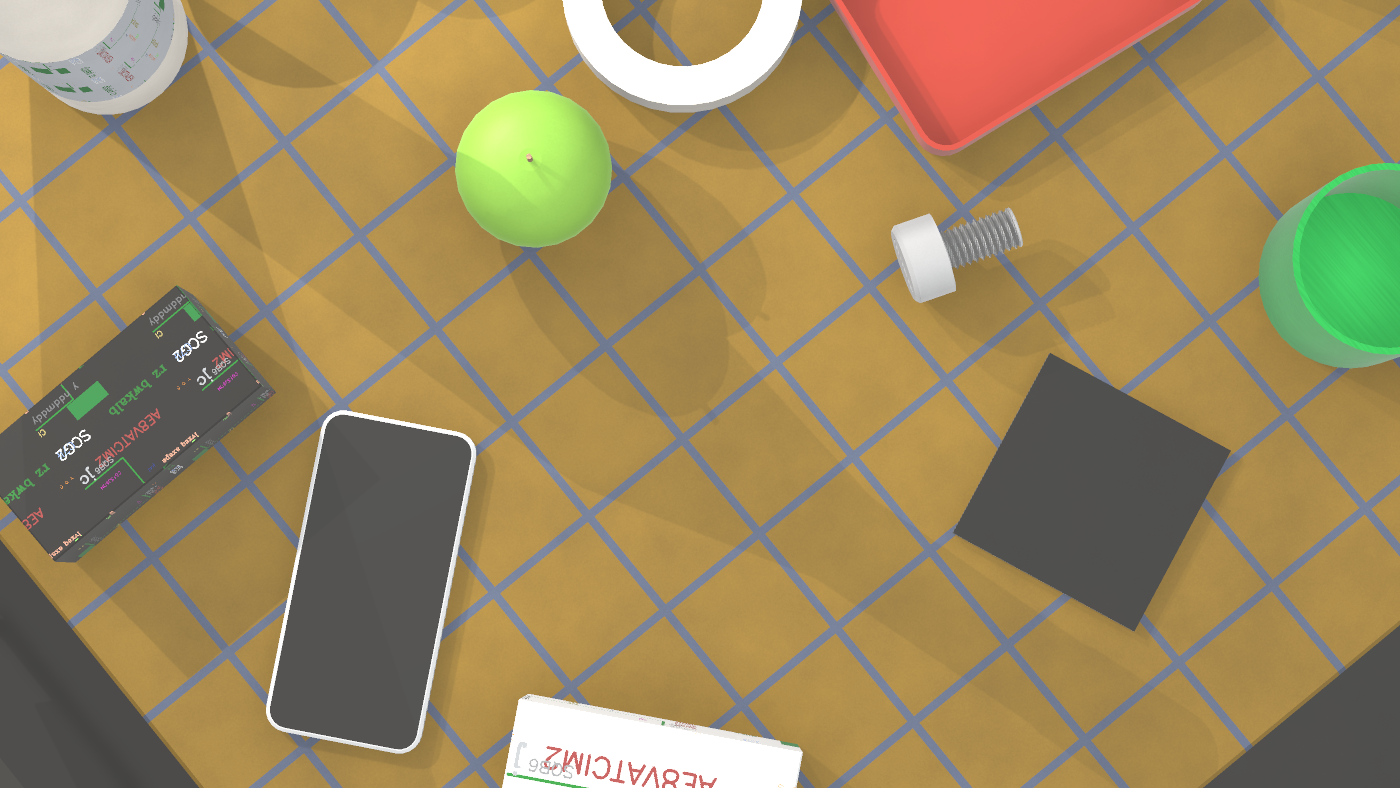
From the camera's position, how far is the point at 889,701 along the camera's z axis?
1517 millimetres

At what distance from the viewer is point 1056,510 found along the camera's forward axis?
151.9 centimetres

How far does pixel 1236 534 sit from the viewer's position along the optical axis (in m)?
1.52

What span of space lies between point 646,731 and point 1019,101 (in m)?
0.35

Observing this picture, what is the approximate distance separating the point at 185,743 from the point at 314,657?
2.88 inches

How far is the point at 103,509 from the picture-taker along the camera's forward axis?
4.830 ft

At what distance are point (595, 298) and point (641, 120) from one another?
3.42 inches

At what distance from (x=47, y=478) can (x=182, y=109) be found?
0.622ft

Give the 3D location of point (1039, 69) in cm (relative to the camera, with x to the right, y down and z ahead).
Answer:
(16.0, -15.3, 153.2)

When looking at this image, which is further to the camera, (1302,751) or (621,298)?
(1302,751)

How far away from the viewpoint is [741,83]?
1511 millimetres

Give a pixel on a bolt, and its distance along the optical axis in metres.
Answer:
(948,249), 1.505 metres

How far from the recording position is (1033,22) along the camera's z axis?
1534 mm

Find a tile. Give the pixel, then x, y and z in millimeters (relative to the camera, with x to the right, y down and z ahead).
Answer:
(1091,492), at (182, 46, 1519)

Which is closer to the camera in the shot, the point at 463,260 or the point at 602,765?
the point at 602,765

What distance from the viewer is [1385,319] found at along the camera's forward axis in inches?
60.01

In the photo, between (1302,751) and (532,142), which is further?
(1302,751)

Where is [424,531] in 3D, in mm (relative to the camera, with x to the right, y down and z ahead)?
(-128, 64, 1514)

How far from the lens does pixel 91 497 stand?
1472 mm
